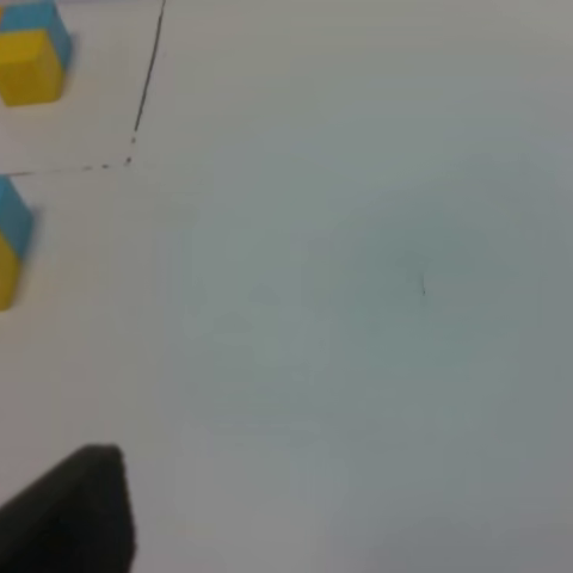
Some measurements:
The blue block at pixel x=10, y=216 lies to the gripper's left.
The z-distance from the camera to the blue block at pixel x=10, y=216 is 45.4 cm.
